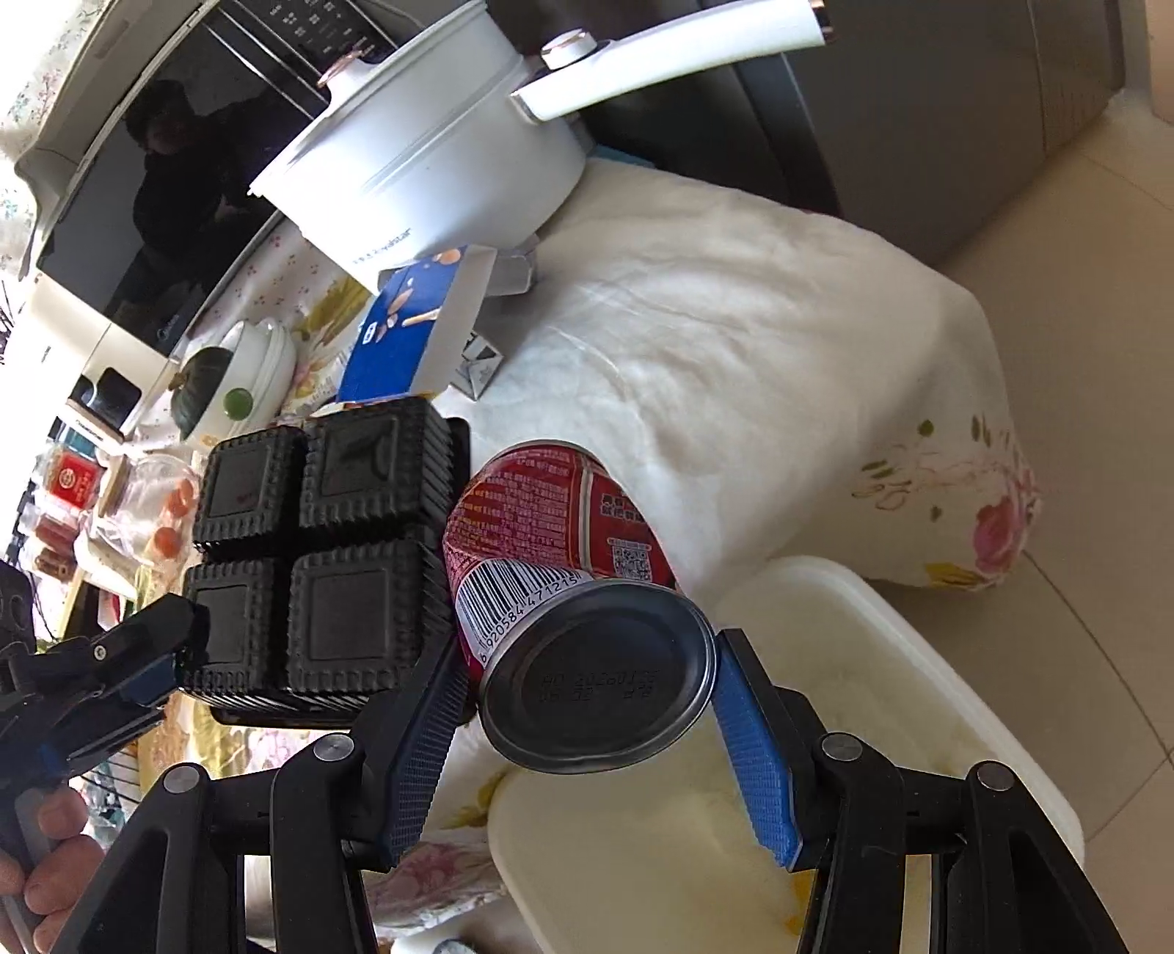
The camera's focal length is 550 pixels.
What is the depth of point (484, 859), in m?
0.32
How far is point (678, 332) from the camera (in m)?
0.26
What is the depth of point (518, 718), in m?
0.09
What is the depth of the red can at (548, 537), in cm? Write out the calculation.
Physical span ≈ 4.1 cm
Edges: (451, 584), (629, 498)
Span in the image = √((629 − 451)² + (584 − 498)²) = 198 px
Depth = focal length × physical span ÷ span in the image = 550 × 4.1 ÷ 198 = 11.4 cm
